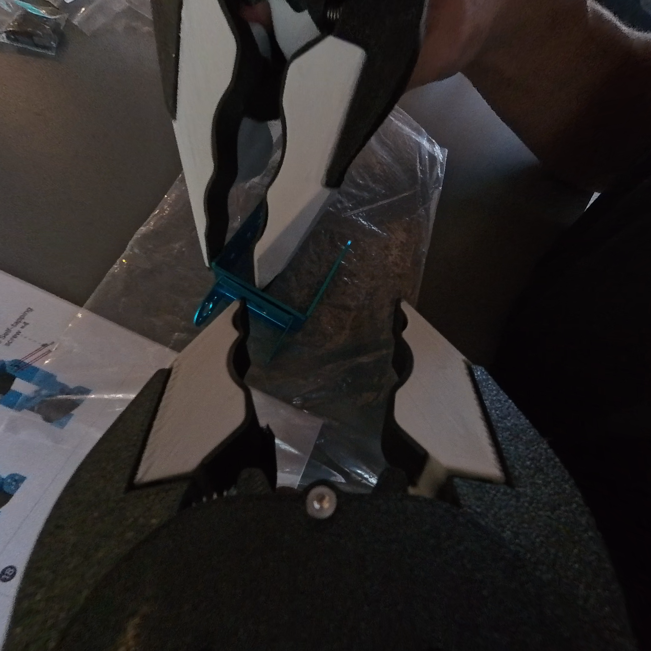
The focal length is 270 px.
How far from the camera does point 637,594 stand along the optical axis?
11.6 centimetres

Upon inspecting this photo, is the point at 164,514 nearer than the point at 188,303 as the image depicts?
Yes

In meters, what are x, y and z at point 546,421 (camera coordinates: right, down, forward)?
(0.128, 0.056, 0.158)

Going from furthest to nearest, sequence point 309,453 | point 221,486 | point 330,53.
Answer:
1. point 309,453
2. point 330,53
3. point 221,486

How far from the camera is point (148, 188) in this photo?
166 millimetres

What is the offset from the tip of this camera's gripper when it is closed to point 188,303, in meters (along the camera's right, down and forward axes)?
(-0.077, 0.002, 0.000)

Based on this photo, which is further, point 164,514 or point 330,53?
point 330,53

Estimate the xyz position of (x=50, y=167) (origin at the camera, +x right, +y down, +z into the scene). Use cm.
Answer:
(-15.6, -9.0, 15.5)

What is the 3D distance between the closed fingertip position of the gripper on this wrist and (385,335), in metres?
0.05

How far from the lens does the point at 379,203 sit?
20.9cm

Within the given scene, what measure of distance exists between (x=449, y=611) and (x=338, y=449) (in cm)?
11.5

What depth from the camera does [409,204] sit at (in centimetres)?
21.7

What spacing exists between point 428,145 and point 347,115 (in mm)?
192

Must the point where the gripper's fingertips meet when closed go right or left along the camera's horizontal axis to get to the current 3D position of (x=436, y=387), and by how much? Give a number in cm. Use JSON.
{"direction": "right", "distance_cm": 3.3}

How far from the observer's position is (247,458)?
7.2 centimetres

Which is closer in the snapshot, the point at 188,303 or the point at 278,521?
the point at 278,521

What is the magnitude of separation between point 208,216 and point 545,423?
0.21 metres

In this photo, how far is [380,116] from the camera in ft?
0.30

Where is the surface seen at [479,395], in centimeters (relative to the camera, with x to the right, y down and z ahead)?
(4.4, 2.0, 7.9)

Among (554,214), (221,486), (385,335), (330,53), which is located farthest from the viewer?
(554,214)

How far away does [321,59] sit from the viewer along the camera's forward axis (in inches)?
3.50

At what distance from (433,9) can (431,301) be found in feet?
0.48

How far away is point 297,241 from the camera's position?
0.406ft

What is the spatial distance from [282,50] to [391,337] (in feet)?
0.50

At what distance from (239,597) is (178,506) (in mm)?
22

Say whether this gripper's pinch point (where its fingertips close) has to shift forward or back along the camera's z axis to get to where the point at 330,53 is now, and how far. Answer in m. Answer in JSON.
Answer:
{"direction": "back", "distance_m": 0.065}

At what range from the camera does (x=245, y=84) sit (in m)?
0.11
